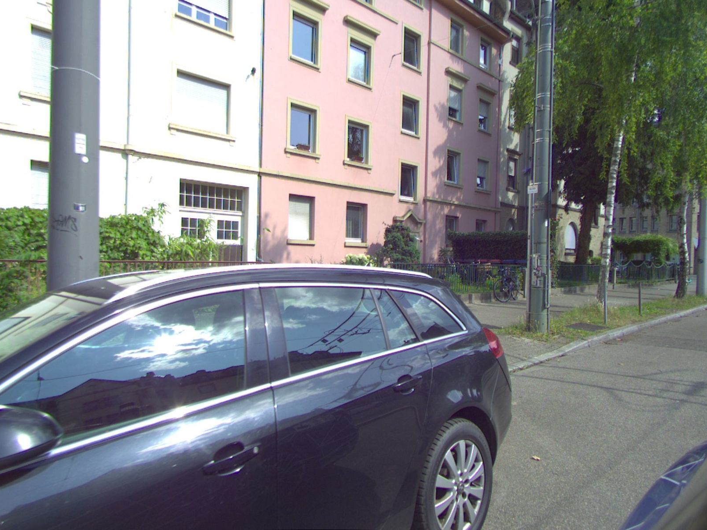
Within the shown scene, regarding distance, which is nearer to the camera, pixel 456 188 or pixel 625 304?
pixel 625 304

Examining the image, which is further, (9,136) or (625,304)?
(625,304)

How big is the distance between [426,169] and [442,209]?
7.01 feet

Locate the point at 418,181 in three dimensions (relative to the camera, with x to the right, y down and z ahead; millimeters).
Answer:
(3065, -3799, 21048)

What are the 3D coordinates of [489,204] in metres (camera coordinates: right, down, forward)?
(7.57, -3.24, 25.14)

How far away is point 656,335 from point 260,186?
459 inches

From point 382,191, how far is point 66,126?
1661cm

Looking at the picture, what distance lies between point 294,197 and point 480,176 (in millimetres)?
14777

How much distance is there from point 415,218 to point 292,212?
7034 millimetres

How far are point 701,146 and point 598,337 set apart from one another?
696 centimetres

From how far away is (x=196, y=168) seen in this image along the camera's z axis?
43.6 feet

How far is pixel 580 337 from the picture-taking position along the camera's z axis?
8843mm

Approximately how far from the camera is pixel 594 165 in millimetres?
22019

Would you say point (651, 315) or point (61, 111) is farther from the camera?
point (651, 315)

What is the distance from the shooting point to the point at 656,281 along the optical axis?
26.9 metres

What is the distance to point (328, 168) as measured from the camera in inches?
670

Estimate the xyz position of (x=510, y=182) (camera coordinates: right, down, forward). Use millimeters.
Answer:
(10258, -5261, 29660)

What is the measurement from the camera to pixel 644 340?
30.1 feet

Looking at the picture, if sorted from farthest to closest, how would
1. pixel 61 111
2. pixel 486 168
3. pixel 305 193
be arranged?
pixel 486 168 → pixel 305 193 → pixel 61 111

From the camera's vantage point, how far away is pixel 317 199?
16695 mm

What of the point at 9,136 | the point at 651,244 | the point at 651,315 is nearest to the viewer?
the point at 9,136

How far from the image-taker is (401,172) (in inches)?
887

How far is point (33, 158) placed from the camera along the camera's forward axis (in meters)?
10.3
